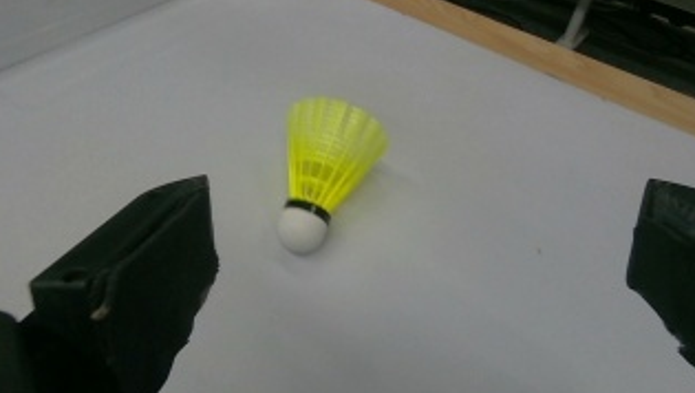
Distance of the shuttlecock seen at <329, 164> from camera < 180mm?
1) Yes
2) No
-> 2
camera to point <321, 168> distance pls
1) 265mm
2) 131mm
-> 1
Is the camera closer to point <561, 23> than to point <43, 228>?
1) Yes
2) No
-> 2
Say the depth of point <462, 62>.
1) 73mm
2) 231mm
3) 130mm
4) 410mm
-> 4
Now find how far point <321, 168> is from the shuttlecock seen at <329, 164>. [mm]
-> 5mm.
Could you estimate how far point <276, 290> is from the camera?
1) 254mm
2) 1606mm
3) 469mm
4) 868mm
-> 1
